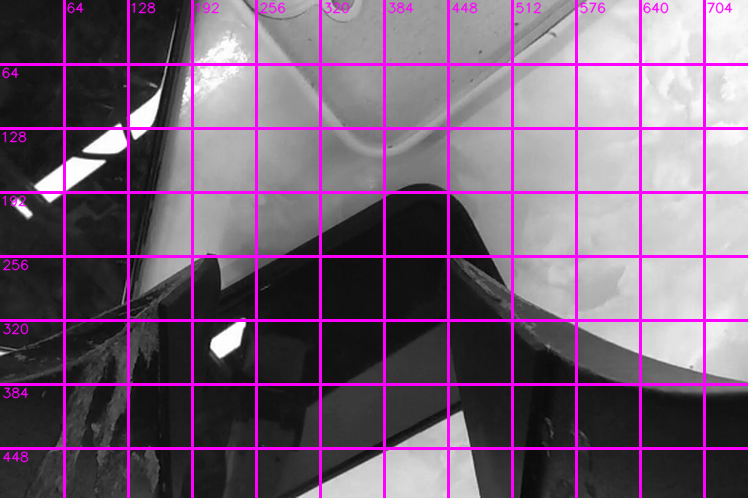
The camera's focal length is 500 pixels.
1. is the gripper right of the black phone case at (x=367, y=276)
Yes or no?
No.
